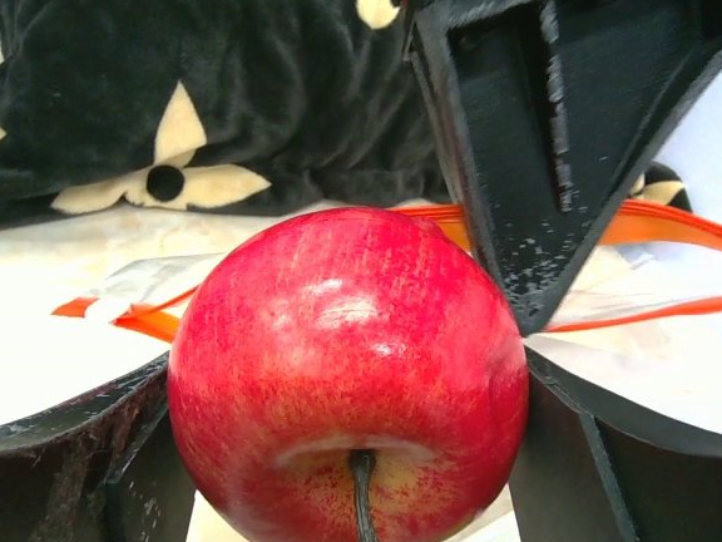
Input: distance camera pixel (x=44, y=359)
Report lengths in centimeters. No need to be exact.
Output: It's 29 centimetres away.
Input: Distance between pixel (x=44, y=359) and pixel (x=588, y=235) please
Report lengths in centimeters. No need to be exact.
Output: About 30 centimetres, straight-line.
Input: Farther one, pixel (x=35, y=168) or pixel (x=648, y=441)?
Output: Farther: pixel (x=35, y=168)
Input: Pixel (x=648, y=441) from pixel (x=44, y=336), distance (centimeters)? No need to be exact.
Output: Roughly 33 centimetres.
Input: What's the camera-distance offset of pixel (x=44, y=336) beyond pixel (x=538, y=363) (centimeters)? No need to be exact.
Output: My estimate is 18 centimetres.
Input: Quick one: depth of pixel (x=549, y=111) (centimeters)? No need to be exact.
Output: About 11 centimetres from the camera.
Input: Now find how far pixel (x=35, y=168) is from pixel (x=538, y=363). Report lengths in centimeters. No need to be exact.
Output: roughly 35 centimetres
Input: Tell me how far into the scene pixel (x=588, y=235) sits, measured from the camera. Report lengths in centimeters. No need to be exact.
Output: Roughly 12 centimetres.
